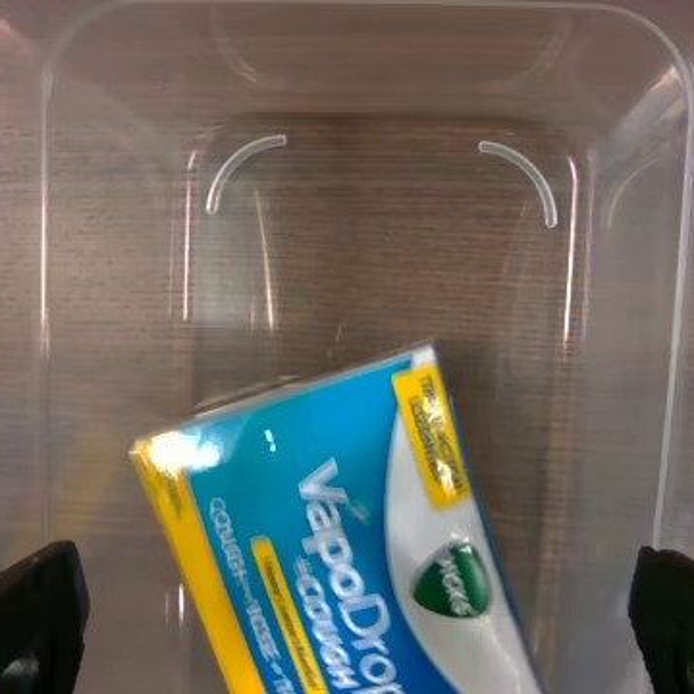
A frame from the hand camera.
Q1. How far does the hand have to reach forward to get level with the container at (218,193)? (in cm)
A1. approx. 11.8 cm

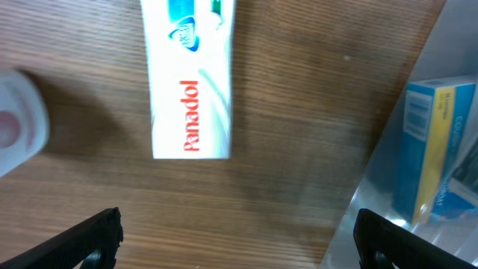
Q2. How far does the hand have to reach forward to get level with the bottle at (24,115)? (in cm)
A2. approx. 7.2 cm

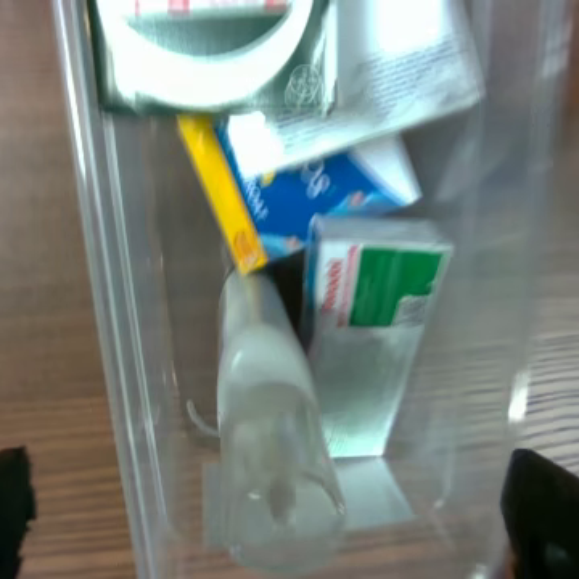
Q3. How far does the hand have to reach forward to get level with the container at (422,489)? (in cm)
A3. approx. 14.7 cm

